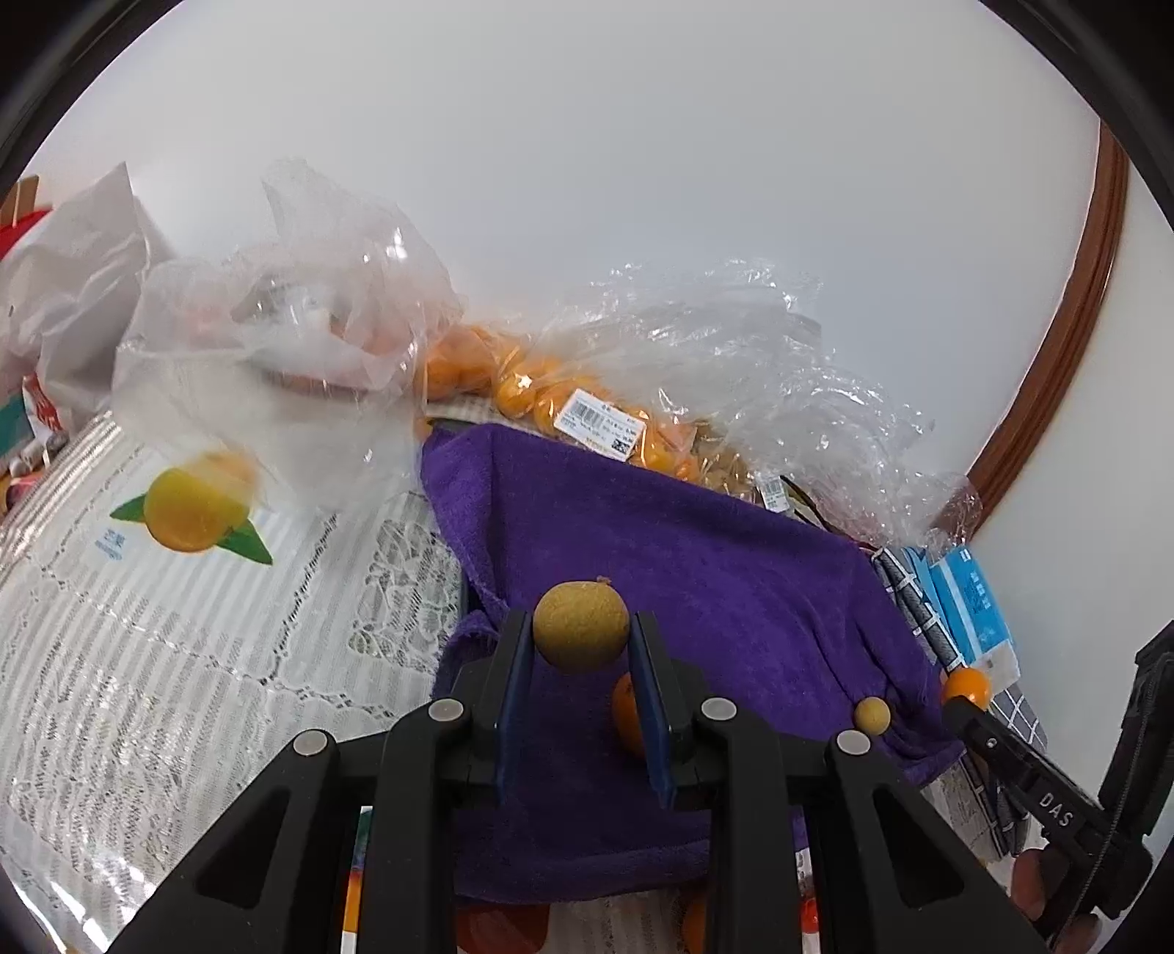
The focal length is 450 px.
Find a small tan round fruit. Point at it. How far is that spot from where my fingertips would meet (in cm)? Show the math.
Where the fingertips would meet: pixel (578, 627), depth ≈ 13.1 cm
Small tan round fruit: pixel (580, 624), depth ≈ 11.0 cm
Forward = object depth − fingertip depth = 11.0 − 13.1 = -2.1 cm
Right of the fingertips ≈ 0.1 cm
Down from the fingertips ≈ -0.6 cm
Distance = √(forward² + right² + down²) = √((-2.1)² + 0.1² + (-0.6)²) = 2.2 cm
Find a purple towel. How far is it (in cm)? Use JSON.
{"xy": [698, 558], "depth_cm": 28.2}
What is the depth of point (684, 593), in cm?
24.8
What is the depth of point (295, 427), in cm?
21.3
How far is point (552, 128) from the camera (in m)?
0.27
